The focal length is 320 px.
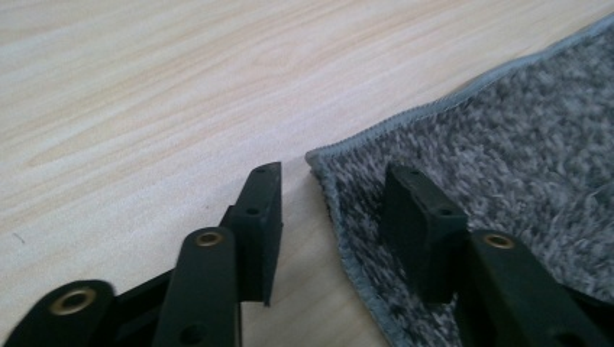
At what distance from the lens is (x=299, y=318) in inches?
3.98

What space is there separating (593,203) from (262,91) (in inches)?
4.86

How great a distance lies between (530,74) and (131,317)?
17.4cm

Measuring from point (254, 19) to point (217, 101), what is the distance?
0.047 m

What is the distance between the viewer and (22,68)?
0.427 feet

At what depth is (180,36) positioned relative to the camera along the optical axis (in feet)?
0.461

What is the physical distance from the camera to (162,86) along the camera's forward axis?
131 mm

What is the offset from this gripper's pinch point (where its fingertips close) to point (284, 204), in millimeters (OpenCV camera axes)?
(-18, 4, 1)

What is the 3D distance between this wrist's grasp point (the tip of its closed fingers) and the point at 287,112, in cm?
4.0

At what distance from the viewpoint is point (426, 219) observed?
0.070 m

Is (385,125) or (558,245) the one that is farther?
(385,125)

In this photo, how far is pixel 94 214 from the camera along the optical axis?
0.110 meters

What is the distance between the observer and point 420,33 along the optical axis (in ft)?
0.487

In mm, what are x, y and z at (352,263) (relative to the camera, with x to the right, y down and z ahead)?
(15, 30, 105)

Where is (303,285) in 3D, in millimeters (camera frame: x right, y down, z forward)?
(-1, 37, 105)

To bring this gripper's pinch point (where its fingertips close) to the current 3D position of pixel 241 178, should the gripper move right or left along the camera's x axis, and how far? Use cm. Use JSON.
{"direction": "left", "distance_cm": 3.4}

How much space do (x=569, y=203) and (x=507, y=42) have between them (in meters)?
0.088

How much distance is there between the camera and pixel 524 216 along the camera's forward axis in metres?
0.100

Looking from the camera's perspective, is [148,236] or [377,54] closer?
[148,236]

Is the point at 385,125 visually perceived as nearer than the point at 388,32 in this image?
Yes

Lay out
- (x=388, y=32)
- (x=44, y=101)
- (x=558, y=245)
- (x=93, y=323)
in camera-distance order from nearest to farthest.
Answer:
(x=93, y=323), (x=558, y=245), (x=44, y=101), (x=388, y=32)

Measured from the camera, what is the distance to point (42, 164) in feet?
0.379

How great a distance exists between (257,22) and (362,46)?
0.050m

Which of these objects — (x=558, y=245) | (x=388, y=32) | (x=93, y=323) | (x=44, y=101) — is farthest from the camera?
(x=388, y=32)

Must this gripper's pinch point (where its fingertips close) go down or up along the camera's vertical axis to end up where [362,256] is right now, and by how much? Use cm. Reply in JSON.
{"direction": "down", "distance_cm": 1.9}

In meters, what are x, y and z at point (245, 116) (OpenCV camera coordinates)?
(-0.025, -0.023, 0.127)
